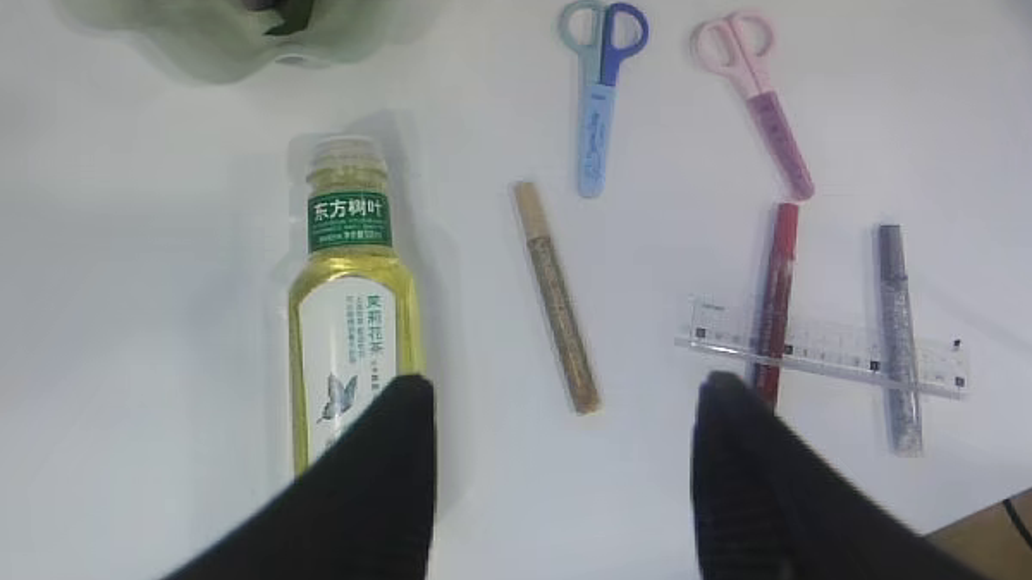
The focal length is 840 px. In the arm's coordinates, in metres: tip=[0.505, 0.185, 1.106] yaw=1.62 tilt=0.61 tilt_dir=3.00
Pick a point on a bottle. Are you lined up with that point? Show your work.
Bottle: at (353, 296)
Going straight down, the gripper lands at: (470, 414)
Gap right in the picture ≈ -0.058 m
Gap up in the picture ≈ 0.053 m
Picture right, in the arm's axes = (cos(yaw), sin(yaw)) = (cos(1.62), sin(1.62)) = (-0.049, 0.999)
Picture up, in the arm's axes = (-sin(yaw), cos(yaw)) = (-0.999, -0.049)
Move = gap right · picture right + gap up · picture up = -0.058 · (-0.049, 0.999) + 0.053 · (-0.999, -0.049) = (-0.050, -0.061) m
New position = tip + move = (0.505, 0.185) + (-0.050, -0.061) = (0.455, 0.124) m
Length of the move = √((-0.050)² + (-0.061)²) = 0.079 m
Lined up (within 0.02 m)? 0.079 ≥ 0.02, so no
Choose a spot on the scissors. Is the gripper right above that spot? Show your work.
Scissors: at (602, 61)
Going straight down, the gripper lands at: (470, 414)
Gap right in the picture ≈ 0.071 m
Gap up in the picture ≈ 0.203 m
Picture right, in the arm's axes = (cos(yaw), sin(yaw)) = (cos(1.62), sin(1.62)) = (-0.049, 0.999)
Picture up, in the arm's axes = (-sin(yaw), cos(yaw)) = (-0.999, -0.049)
Move = gap right · picture right + gap up · picture up = 0.071 · (-0.049, 0.999) + 0.203 · (-0.999, -0.049) = (-0.206, 0.061) m
New position = tip + move = (0.505, 0.185) + (-0.206, 0.061) = (0.299, 0.246) m
Length of the move = √((-0.206)² + 0.061²) = 0.215 m
Lined up (within 0.02 m)? 0.215 ≥ 0.02, so no
